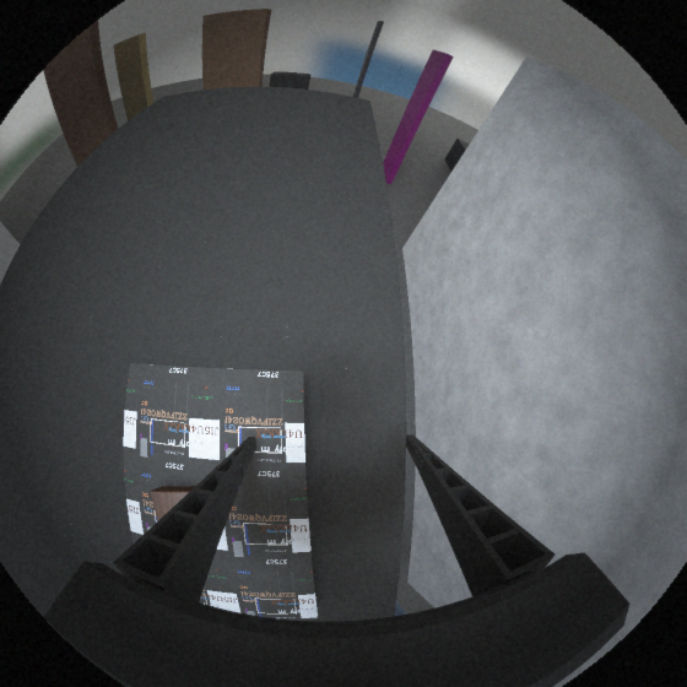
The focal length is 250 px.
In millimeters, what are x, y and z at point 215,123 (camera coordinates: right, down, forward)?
(-247, -424, 310)

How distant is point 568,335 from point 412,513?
0.773m

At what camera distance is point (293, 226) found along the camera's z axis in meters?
0.249

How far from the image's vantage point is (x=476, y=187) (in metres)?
0.584

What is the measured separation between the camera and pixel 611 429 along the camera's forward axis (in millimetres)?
213

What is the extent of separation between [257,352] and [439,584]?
0.866 m

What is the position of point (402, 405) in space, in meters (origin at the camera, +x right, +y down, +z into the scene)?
(0.051, 0.053, 0.209)

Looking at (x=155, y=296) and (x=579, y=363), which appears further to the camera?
(x=579, y=363)

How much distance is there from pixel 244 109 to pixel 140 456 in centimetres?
62.4

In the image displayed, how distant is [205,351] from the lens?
18.7 cm

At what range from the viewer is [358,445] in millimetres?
190

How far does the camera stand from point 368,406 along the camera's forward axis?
0.202 m

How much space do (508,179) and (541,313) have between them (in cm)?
36.3

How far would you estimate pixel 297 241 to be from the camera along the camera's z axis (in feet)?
0.796

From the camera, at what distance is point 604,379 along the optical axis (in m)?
0.244

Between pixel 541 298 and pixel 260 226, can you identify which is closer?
pixel 260 226

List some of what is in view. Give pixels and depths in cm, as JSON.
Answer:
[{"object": "book", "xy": [271, 495], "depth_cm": 14.4}]

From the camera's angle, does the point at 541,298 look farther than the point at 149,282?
Yes
